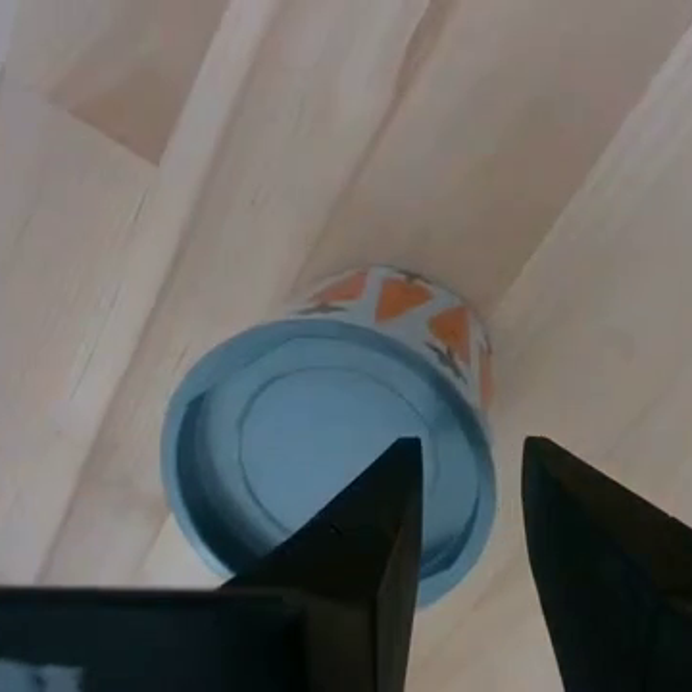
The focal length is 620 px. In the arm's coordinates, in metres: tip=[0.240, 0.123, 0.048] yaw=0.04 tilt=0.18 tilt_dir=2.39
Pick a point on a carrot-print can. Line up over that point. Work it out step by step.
Carrot-print can: at (329, 471)
Going straight down, the gripper lands at: (469, 456)
Error right in the picture ≈ -0.027 m
Error up in the picture ≈ -0.007 m
Picture right, in the arm's axes = (cos(yaw), sin(yaw)) = (cos(0.04), sin(0.04)) = (0.999, 0.040)
Picture up, in the arm's axes = (-sin(yaw), cos(yaw)) = (-0.040, 0.999)
Move = error right * picture right + error up * picture up = -0.027 * (0.999, 0.040) + (-0.007) * (-0.040, 0.999) = (-0.027, -0.008) m
New position = tip + move = (0.240, 0.123) + (-0.027, -0.008) = (0.213, 0.115) m
Distance to move = sqrt((-0.027)^2 + (-0.008)^2) = 0.028 m
Already lined up (within 0.02 m)? 0.028 >= 0.02, so no
